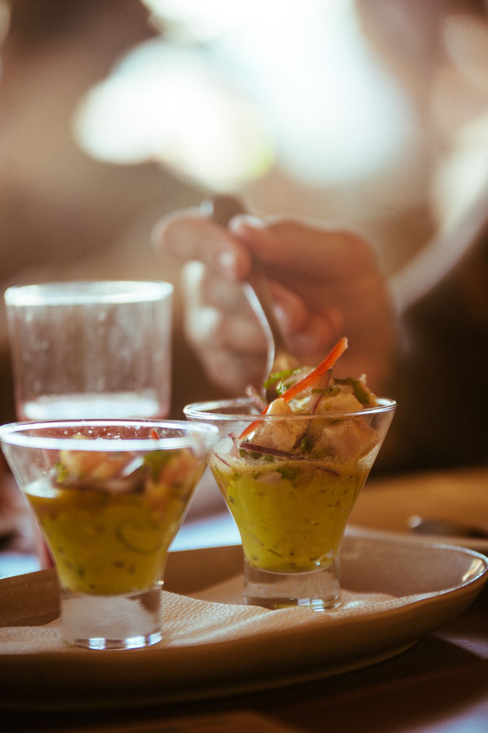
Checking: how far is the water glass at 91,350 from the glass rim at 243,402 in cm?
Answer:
11.2
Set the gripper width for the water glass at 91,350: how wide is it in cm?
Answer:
7.3
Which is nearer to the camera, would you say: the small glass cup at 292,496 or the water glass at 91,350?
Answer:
small glass cup
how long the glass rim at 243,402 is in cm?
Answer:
7.6
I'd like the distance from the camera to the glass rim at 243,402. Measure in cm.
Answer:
44.7
